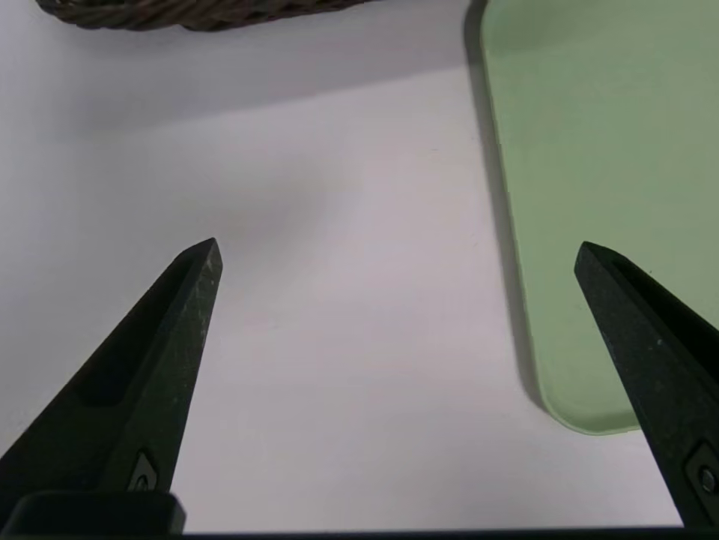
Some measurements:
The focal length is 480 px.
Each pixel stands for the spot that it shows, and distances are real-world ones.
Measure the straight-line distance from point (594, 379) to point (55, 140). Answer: 36.4cm
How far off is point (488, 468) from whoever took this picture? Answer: 29.4cm
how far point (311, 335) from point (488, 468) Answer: 13.6cm
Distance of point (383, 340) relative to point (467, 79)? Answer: 16.4cm
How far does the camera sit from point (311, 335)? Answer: 29.7cm
